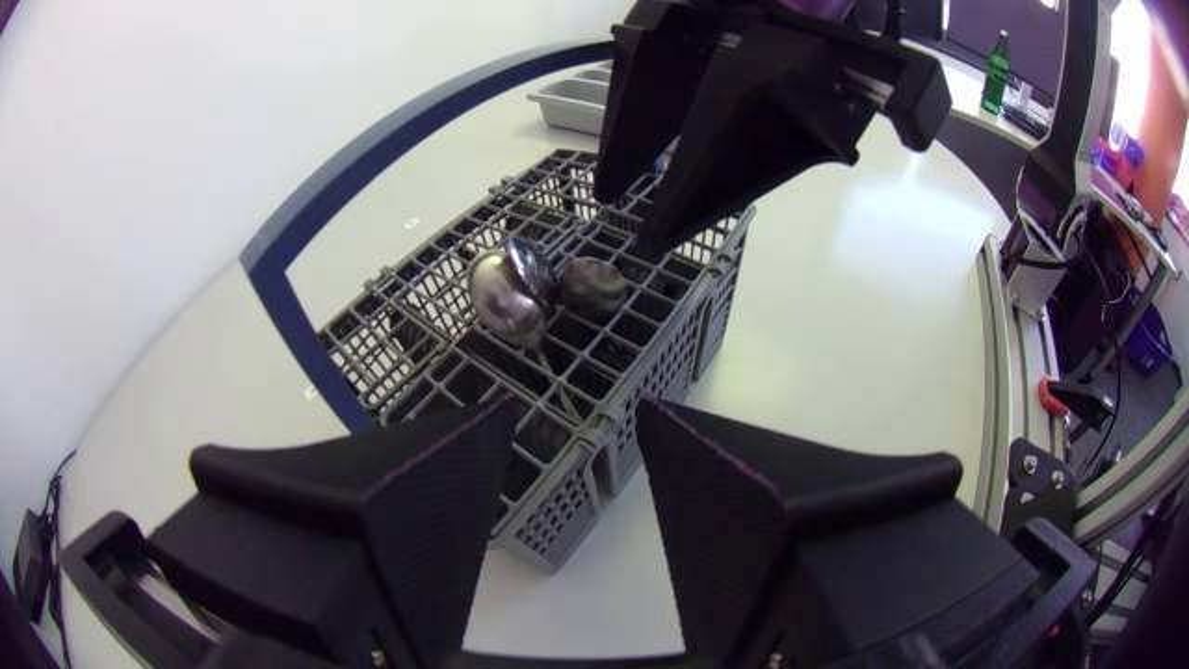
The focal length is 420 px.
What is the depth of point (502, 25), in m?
0.746
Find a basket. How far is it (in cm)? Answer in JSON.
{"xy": [422, 361], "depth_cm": 16.7}
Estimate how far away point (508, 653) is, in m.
0.173
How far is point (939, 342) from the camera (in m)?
0.267
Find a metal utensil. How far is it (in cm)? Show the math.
Location: (591, 285)
Endpoints: (560, 277), (625, 298)
Apparent size = √((625 − 560)² + (298 − 277)²) = 68 px
Physical size ≈ 2.9 cm
Depth = focal length × physical size / apparent size = 420 × 2.9 / 68 = 17.9 cm
